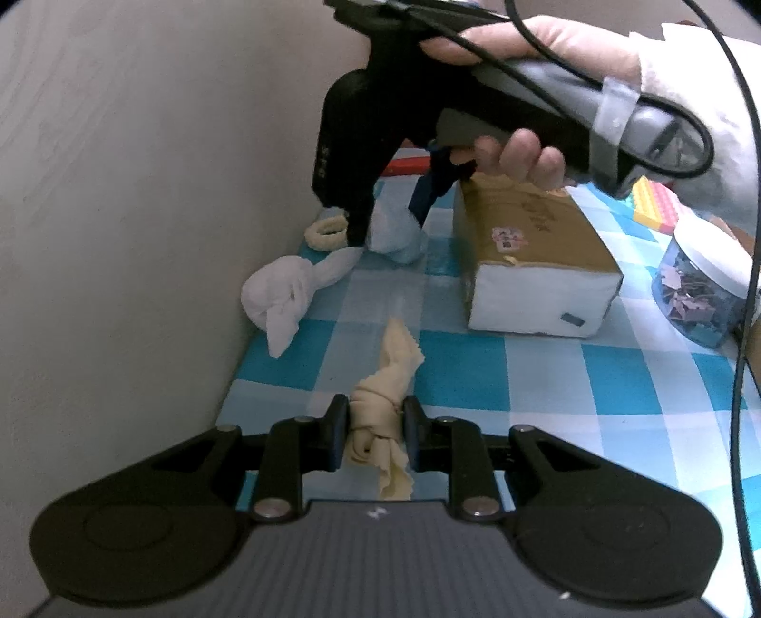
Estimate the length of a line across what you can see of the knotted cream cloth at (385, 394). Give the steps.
True size ≈ 8.3 cm
Endpoints: (378, 479), (392, 317)
Apparent size = √((392 − 378)² + (479 − 317)²) = 163 px
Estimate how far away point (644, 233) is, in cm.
32.3
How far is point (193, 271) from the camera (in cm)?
16.0
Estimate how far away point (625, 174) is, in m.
0.103
